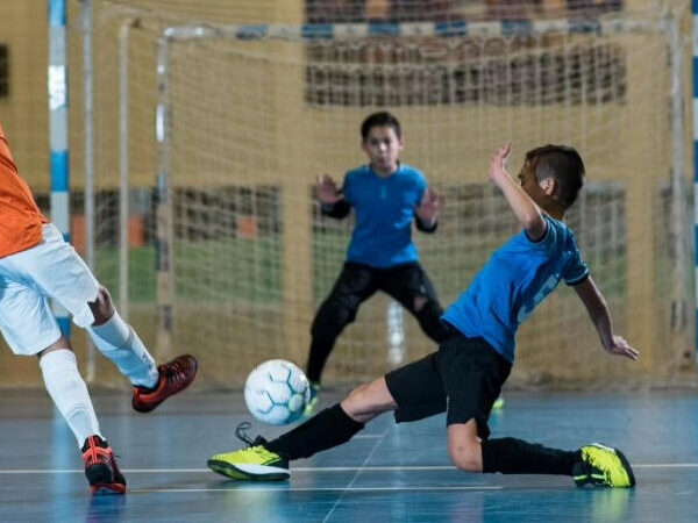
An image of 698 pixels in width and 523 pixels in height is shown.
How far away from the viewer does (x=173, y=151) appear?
816 inches

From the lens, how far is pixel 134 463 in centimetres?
1123

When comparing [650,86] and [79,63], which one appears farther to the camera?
[79,63]

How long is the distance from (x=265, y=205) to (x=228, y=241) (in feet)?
1.42

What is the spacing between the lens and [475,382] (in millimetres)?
9390

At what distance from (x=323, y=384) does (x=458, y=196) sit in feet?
12.0

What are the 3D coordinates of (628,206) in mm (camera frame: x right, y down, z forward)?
(1983, -392, 19514)

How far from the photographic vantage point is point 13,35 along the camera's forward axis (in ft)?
70.2

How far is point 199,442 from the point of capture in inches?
490

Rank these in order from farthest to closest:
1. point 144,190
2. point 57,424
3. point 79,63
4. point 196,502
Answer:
point 144,190 > point 79,63 > point 57,424 > point 196,502

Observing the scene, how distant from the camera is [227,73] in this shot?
70.8 feet

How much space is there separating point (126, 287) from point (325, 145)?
3003 millimetres

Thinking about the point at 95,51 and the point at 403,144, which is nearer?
the point at 403,144

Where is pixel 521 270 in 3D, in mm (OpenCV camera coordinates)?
(595, 30, 9480)

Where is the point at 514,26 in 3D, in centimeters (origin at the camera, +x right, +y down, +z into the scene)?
(107, -153, 1782)

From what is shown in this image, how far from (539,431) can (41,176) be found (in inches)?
453

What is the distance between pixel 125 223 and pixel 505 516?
34.5ft

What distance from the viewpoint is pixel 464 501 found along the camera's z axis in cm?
910

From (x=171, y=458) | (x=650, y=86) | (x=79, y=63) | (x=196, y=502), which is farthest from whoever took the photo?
(x=79, y=63)

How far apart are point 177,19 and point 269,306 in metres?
2.53

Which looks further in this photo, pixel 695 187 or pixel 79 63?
pixel 79 63

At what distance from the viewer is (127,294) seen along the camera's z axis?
19072mm

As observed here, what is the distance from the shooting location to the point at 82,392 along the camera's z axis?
9696mm
